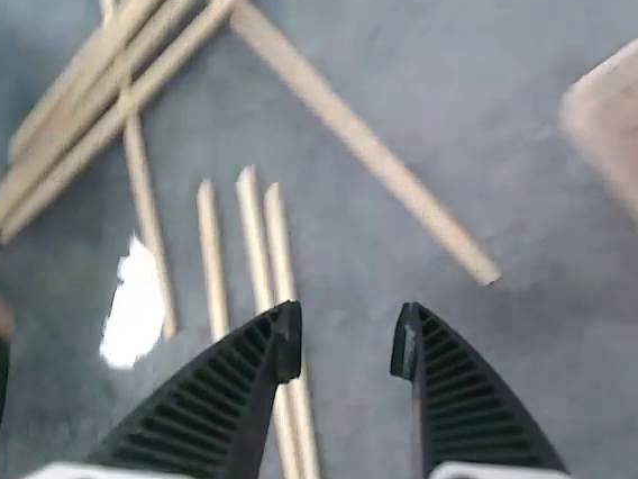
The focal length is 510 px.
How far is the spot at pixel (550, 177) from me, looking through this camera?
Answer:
22.9 cm
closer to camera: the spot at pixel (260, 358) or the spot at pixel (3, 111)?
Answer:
the spot at pixel (260, 358)
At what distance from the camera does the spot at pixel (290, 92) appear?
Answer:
23.3 cm
